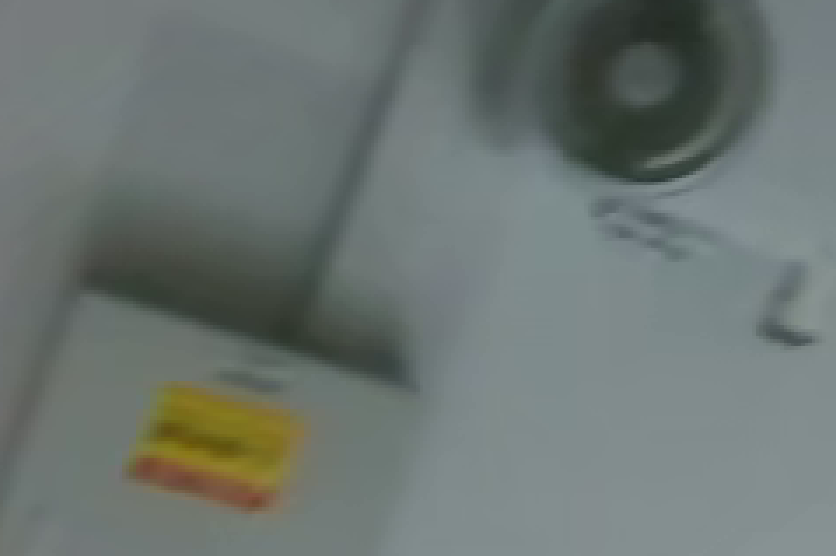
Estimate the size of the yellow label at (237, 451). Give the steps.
True size ≈ 17.1 cm
Edge pixels: (147, 427), (292, 467)
Size in pixels = √((292 - 147)² + (467 - 427)²) = 150 px
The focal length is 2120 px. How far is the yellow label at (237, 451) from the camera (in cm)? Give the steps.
Depth = focal length · true size / size in pixels = 2120 · 17.1 / 150 = 241.7 cm
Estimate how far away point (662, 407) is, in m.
2.590
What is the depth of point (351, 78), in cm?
247.4
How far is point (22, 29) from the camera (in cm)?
239.4
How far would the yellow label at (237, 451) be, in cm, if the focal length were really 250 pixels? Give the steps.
Depth = focal length · true size / size in pixels = 250 · 17.1 / 150 = 28.5 cm
